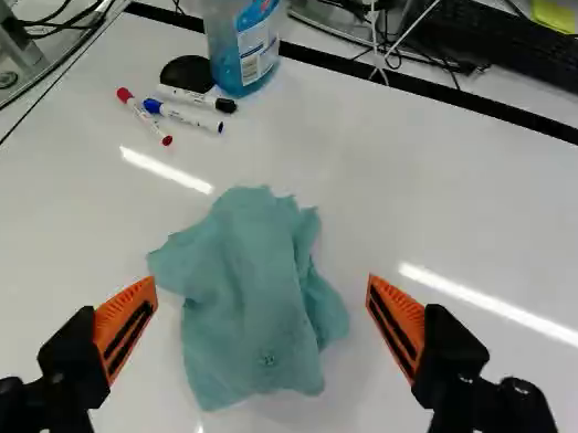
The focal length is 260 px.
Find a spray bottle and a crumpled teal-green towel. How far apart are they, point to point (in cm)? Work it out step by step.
Spray bottle: pixel (242, 27), depth ≈ 29.8 cm
Crumpled teal-green towel: pixel (254, 297), depth ≈ 22.8 cm
Difference in the image plane ≈ 28.8 cm
Depth difference = 29.8 - 22.8 = 7.0 cm
Distance = √(difference in the image plane² + depth difference²) = √(28.8² + 7.0²) = 29.6 cm
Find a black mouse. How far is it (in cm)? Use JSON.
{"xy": [187, 73], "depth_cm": 39.6}
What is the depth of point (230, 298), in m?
0.244
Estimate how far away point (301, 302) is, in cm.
23.0
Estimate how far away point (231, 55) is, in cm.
32.8
